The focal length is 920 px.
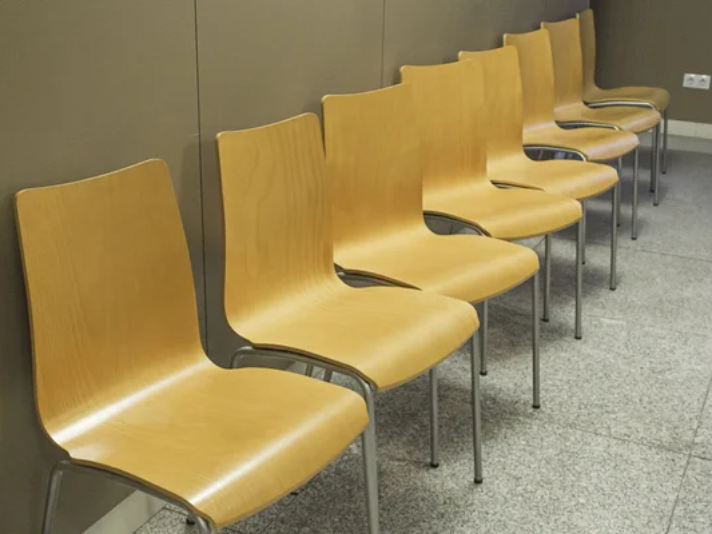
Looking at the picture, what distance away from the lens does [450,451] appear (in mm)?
2523

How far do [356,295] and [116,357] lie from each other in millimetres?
690

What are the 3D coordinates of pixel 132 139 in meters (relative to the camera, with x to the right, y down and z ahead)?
(-0.47, -0.27, 1.95)

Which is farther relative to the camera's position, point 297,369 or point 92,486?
point 297,369

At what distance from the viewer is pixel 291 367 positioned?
2.85 m

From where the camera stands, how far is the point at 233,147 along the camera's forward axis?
6.77ft

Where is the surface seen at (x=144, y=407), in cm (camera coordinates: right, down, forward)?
(-41, 28, 181)

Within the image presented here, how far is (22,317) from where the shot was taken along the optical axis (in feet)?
5.78

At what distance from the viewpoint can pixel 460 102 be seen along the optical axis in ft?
10.1

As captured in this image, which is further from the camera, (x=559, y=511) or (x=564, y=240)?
(x=564, y=240)

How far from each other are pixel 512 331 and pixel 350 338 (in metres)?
1.36

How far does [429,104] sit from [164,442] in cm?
168

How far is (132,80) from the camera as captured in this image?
1921mm

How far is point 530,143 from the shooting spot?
3.71 m

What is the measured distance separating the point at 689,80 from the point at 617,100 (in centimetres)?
149

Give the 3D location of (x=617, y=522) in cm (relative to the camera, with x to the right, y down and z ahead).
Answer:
(64, 62, 223)

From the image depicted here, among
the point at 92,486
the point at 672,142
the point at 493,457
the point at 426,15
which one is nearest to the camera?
the point at 92,486

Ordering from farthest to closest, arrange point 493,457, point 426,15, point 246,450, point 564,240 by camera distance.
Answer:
1. point 564,240
2. point 426,15
3. point 493,457
4. point 246,450

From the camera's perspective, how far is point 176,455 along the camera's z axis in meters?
1.58

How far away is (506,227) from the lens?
2.80 metres

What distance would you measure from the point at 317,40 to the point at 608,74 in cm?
392

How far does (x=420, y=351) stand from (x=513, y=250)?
71cm
